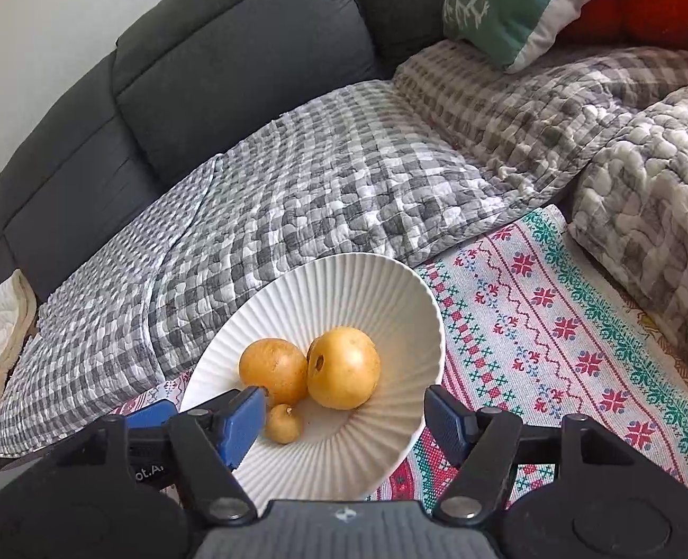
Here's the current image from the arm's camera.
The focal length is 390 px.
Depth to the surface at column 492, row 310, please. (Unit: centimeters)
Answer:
About 24.5 centimeters
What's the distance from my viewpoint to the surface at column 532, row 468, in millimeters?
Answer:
About 157 millimeters
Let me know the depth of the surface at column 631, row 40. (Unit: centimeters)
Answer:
About 26.8 centimeters
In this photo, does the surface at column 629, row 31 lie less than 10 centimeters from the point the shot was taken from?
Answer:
No
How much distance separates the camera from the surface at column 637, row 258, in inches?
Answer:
About 7.5 inches
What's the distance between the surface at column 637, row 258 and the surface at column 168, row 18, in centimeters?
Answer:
About 90.7 centimeters
